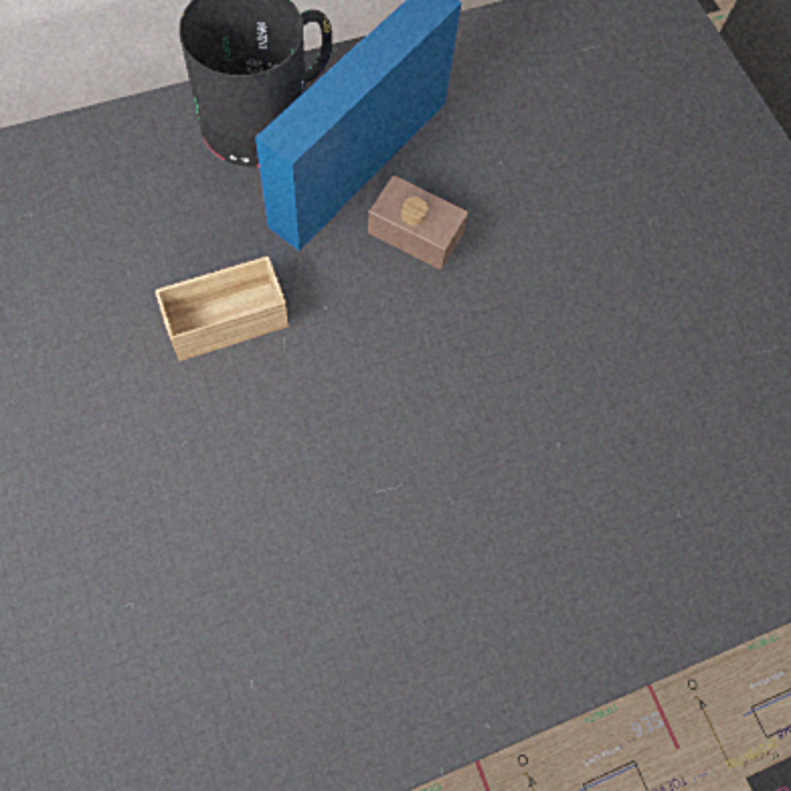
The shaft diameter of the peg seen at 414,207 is 2.1 centimeters.
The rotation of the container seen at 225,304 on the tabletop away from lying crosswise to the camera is 21 deg.
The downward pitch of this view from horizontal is 70 deg.
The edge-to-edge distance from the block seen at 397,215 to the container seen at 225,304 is 9.4 centimeters.
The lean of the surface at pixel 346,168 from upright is 0 deg.
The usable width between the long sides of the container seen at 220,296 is 4.0 centimeters.
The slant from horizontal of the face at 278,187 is 90 deg.
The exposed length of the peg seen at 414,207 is 1.1 centimeters.
